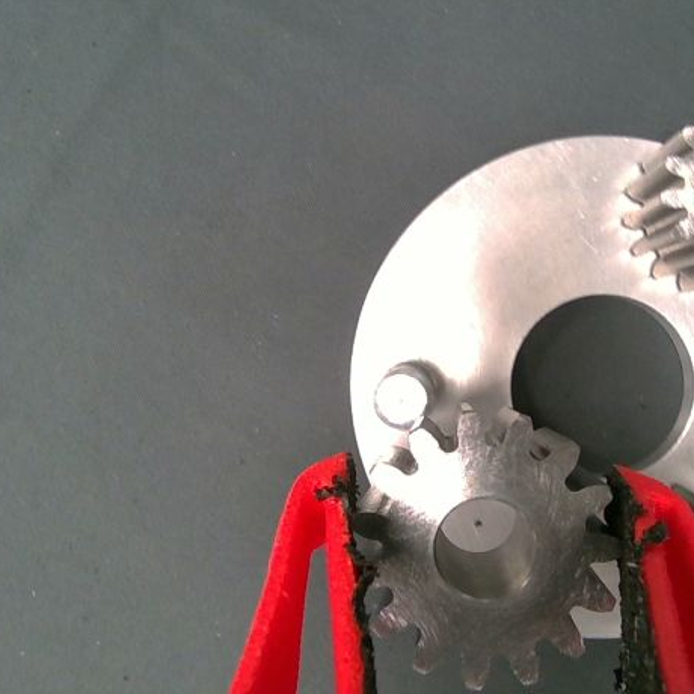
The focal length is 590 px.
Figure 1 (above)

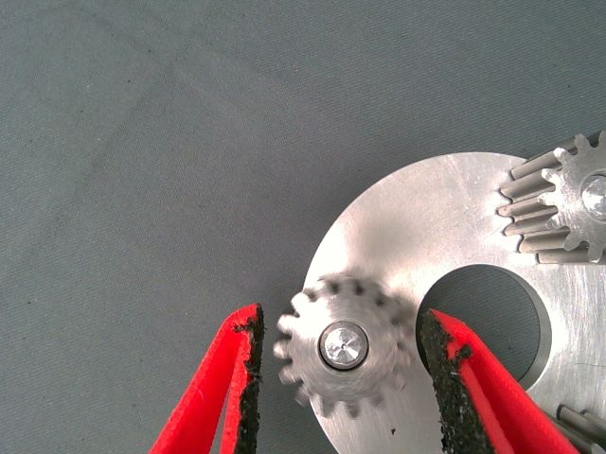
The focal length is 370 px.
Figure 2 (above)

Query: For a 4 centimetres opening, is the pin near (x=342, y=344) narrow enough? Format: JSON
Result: {"value": true}
